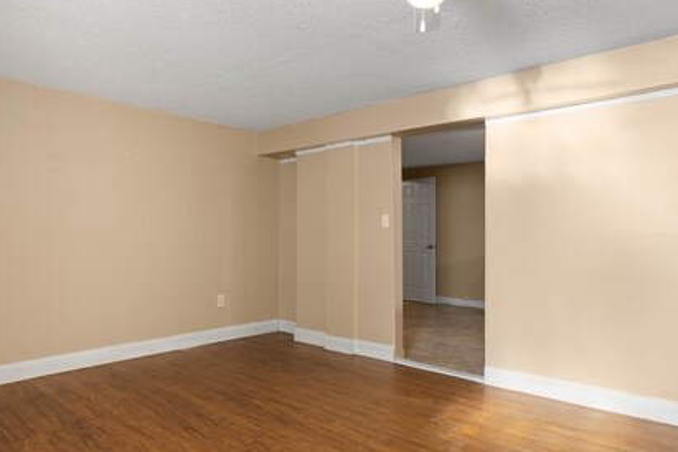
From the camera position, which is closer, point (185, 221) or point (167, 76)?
point (167, 76)

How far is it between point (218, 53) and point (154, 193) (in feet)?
6.34

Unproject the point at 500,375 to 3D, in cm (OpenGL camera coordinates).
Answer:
(128, -120, -345)

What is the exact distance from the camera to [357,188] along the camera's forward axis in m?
4.46

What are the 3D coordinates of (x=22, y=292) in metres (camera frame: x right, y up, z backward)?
(-2.62, -0.55, -3.43)

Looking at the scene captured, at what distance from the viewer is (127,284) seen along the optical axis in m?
4.08

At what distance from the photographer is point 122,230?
4062 mm

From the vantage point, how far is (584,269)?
315cm

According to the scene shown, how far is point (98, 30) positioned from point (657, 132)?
3591 mm

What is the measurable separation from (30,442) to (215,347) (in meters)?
2.21

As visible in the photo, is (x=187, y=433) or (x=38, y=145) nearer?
(x=187, y=433)

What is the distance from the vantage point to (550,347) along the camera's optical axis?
10.7 feet

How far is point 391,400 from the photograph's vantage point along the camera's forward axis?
3115mm

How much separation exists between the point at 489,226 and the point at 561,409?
1.43 metres

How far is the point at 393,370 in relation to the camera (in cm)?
383

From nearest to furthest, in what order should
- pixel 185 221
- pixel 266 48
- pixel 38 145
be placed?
1. pixel 266 48
2. pixel 38 145
3. pixel 185 221

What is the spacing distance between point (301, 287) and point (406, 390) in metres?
1.97

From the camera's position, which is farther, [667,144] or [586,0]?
[667,144]

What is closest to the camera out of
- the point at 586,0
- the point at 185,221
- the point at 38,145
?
the point at 586,0

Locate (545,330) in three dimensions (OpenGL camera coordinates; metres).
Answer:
(1.55, -0.80, -3.28)

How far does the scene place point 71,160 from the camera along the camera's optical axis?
3.75m

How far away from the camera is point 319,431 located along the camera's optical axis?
2595 millimetres

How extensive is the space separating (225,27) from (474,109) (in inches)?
80.2
